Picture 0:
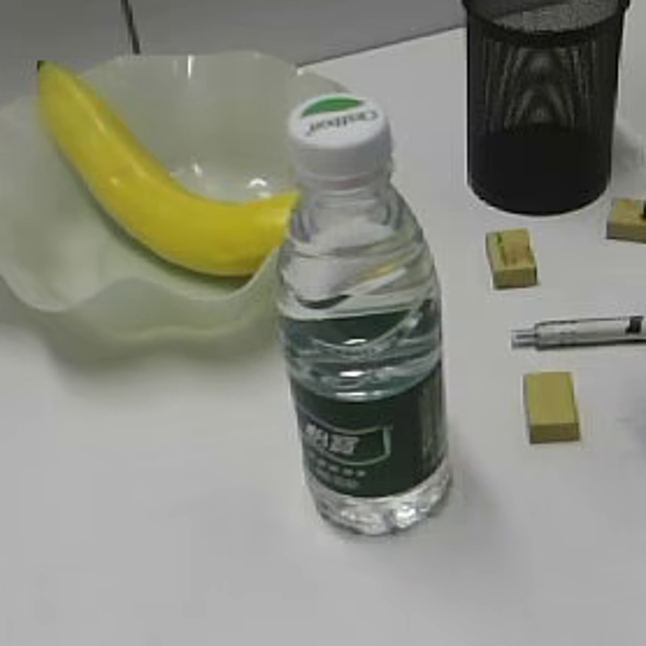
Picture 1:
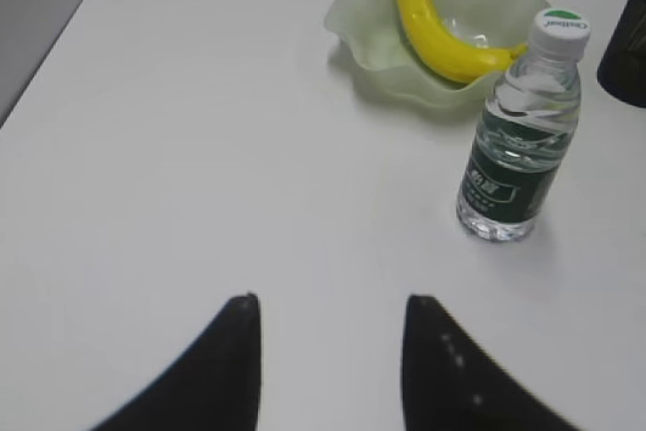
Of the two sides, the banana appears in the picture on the right.
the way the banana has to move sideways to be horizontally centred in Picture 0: right.
